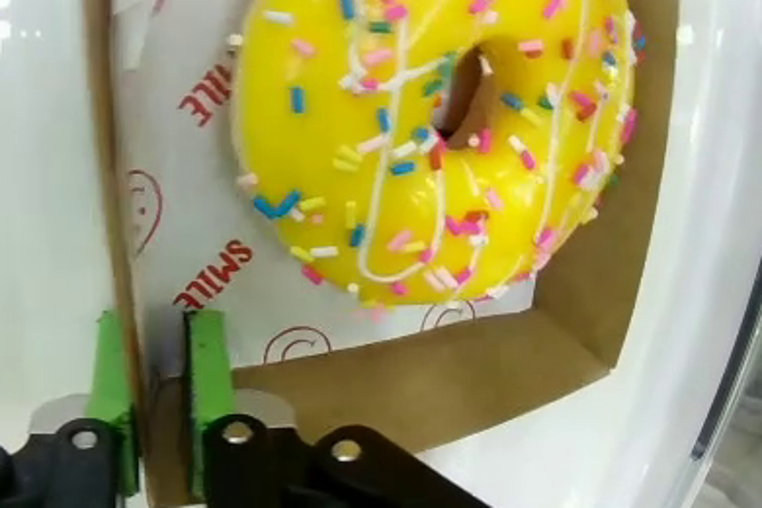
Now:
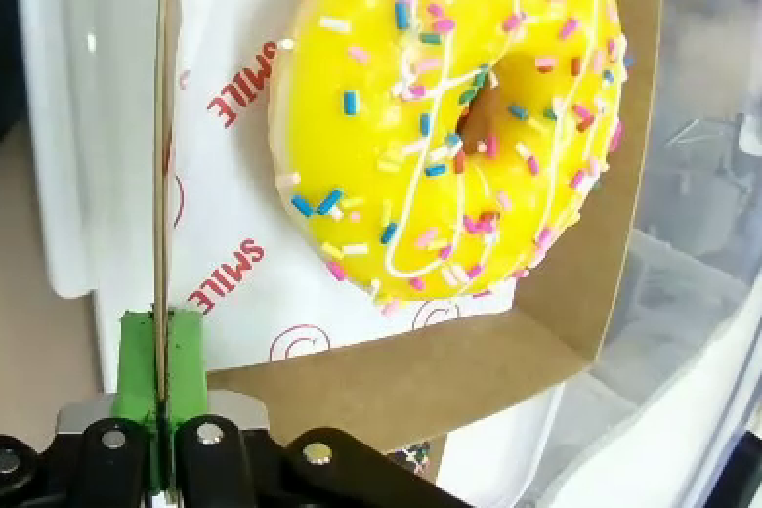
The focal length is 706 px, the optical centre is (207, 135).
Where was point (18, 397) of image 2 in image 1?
out of view
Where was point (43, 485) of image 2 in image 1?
on the gripper
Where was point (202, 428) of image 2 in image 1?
on the gripper
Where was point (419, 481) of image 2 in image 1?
on the gripper
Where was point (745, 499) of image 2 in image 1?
out of view
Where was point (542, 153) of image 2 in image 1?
moved
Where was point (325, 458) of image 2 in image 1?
on the gripper
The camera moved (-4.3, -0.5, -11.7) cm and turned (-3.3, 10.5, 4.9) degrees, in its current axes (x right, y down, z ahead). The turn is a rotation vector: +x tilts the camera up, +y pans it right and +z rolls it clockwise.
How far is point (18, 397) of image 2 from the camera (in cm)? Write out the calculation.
In image 1: out of view, so can't triangulate
Depth by eye ≈ 25.8 cm
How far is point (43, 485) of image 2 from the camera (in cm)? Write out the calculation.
In image 1: it moves with the camera, so can't triangulate
Depth by eye ≈ 9.0 cm
